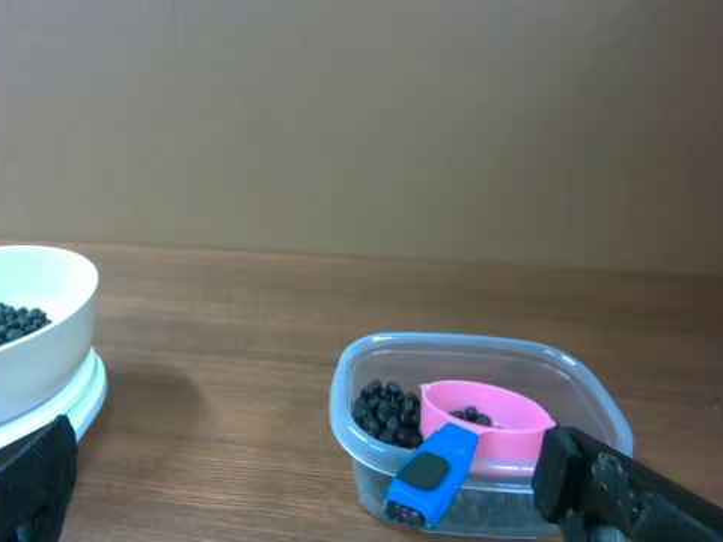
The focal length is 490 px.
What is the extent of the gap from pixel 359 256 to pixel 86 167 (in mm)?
368

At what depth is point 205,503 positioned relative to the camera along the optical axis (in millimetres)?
290

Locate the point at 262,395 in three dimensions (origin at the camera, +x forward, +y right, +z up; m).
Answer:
(0.384, -0.079, -0.099)

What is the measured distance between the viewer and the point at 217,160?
587mm

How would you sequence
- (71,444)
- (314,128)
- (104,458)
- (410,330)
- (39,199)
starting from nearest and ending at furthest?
(71,444), (104,458), (410,330), (314,128), (39,199)

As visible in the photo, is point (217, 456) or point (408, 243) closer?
point (217, 456)

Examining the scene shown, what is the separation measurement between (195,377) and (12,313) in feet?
0.479

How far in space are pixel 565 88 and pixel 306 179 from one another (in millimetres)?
305

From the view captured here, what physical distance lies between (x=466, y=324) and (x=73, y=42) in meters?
0.537

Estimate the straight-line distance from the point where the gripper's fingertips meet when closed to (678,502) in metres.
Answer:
0.058

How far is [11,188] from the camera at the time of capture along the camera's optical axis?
0.602 m

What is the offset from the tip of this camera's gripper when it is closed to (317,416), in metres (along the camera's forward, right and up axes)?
(0.274, -0.025, -0.075)

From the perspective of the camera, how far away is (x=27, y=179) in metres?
0.596

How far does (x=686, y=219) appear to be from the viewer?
619 mm

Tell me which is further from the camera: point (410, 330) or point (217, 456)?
point (410, 330)

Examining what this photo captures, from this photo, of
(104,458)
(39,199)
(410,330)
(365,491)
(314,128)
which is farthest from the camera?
(39,199)

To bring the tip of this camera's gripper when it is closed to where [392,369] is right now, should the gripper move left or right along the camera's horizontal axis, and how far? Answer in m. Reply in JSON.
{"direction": "right", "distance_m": 0.030}

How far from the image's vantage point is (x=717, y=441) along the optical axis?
1.243 ft

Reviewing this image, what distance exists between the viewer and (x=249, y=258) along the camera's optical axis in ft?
2.013

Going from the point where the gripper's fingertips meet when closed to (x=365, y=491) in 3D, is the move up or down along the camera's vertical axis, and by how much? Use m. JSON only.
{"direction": "down", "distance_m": 0.094}

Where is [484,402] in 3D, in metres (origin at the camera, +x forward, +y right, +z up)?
(0.328, 0.079, -0.086)

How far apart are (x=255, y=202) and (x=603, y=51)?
1.379 feet

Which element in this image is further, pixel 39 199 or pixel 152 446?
pixel 39 199

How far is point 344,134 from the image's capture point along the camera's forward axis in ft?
1.881

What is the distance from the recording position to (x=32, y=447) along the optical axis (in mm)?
76

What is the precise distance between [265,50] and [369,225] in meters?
0.238

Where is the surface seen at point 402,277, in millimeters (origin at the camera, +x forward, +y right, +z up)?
(591, 48, -8)
